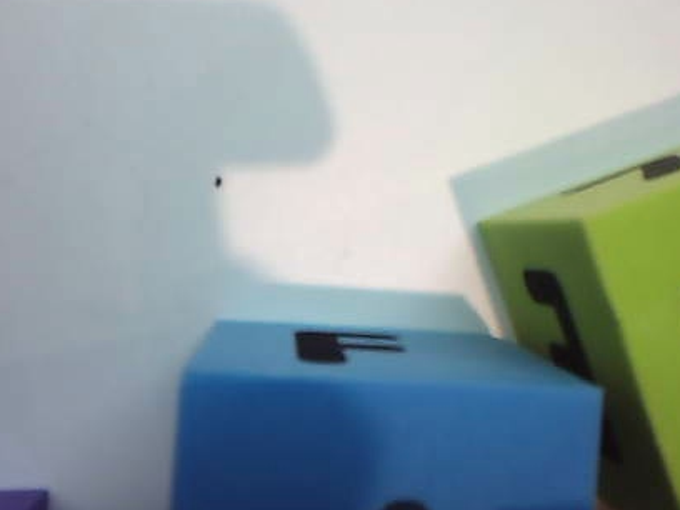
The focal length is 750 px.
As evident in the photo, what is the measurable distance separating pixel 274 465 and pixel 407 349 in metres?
0.034

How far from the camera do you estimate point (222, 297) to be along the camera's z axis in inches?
5.31

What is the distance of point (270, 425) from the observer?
0.086 m

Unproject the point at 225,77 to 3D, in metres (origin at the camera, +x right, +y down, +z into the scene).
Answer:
(-0.019, -0.031, 0.133)

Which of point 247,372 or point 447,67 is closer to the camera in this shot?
point 247,372

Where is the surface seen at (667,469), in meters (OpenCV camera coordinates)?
(0.040, 0.026, 0.090)

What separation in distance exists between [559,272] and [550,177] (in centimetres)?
4.1

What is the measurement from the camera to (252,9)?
0.437 ft

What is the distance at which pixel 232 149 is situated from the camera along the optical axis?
13.4 cm

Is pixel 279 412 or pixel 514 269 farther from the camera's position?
pixel 514 269

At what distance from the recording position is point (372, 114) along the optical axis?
135 mm

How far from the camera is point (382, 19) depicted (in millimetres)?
135

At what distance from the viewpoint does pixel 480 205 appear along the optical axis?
138 millimetres

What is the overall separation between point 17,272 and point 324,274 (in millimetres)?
50

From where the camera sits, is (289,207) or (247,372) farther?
(289,207)

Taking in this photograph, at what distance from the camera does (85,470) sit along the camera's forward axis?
5.30 inches

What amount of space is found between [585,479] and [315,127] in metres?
0.075

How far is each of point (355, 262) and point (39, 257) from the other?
0.052 m

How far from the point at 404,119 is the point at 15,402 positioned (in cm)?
8.1

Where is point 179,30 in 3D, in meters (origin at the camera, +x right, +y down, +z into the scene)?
(-0.027, -0.038, 0.133)

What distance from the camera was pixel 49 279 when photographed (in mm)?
133
